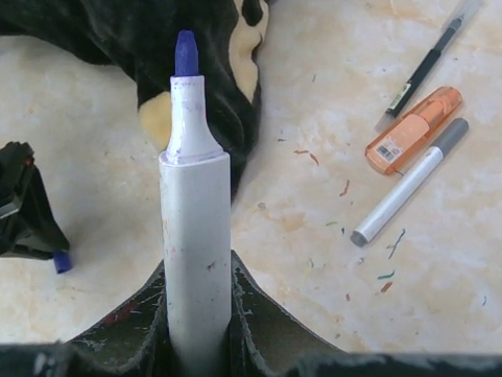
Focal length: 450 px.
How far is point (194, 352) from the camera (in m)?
0.087
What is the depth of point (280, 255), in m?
0.342
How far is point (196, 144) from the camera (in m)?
0.074
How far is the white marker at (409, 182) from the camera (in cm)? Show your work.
Real span ≈ 12.3 cm
Opposite edges: (356, 243), (465, 120)
Apparent span = sqrt((465 - 356)^2 + (243 - 120)^2) = 164 px
Depth = focal length * real span / apparent span = 450 * 12.3 / 164 = 33.8 cm
